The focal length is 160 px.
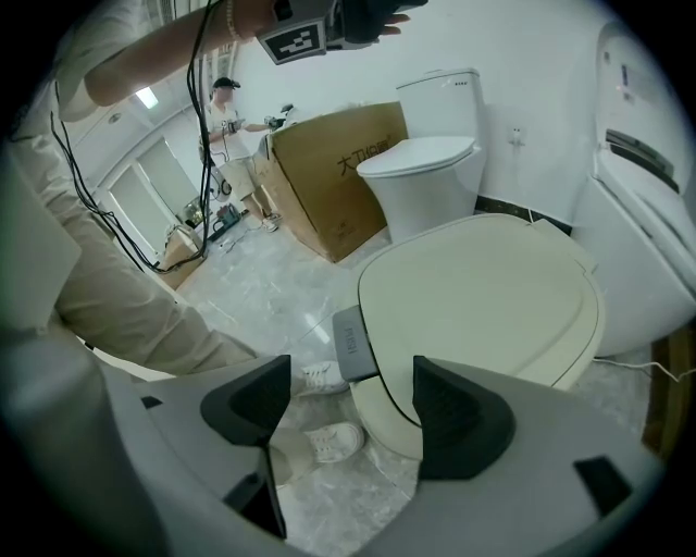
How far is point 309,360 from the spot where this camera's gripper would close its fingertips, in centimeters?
52.0

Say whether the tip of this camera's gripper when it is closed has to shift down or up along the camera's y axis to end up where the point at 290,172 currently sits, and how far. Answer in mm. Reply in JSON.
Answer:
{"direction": "up", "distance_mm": 443}

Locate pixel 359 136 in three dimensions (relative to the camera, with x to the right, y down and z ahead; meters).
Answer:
(0.048, -0.632, 0.601)

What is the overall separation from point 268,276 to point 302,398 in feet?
2.53

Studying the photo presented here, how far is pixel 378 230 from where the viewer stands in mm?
911

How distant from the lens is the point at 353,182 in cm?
69.6

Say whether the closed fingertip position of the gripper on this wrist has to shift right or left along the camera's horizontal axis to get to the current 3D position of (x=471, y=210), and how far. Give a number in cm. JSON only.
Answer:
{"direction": "right", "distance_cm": 59.9}

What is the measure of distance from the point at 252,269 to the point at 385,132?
48.93 inches

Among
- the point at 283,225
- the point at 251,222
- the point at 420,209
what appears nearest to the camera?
the point at 420,209

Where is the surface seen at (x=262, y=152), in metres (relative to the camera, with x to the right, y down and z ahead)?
(-0.354, -0.513, 0.532)

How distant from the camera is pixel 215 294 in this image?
112.1 cm

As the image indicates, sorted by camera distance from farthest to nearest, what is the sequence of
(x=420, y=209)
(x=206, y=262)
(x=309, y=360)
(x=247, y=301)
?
(x=206, y=262), (x=247, y=301), (x=309, y=360), (x=420, y=209)

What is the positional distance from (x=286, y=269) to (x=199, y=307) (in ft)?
3.00

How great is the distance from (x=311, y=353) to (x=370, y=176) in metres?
0.62

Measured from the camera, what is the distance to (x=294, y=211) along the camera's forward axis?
2.396 ft

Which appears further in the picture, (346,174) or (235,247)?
(235,247)

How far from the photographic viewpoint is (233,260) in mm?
1456

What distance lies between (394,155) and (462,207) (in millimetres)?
334

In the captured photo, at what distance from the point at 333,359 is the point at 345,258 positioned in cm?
50.8

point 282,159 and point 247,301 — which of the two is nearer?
point 282,159

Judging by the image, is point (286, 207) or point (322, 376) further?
point (286, 207)

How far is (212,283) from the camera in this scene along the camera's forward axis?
4.228ft

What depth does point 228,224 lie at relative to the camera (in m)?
2.85

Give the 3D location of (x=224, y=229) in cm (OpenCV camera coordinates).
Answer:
(-254.5, -99.6, 282.4)

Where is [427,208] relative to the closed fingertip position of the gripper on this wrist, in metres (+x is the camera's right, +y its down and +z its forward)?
(0.260, -0.274, 0.365)

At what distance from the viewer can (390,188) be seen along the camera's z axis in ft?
1.48

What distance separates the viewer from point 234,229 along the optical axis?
250.3 cm
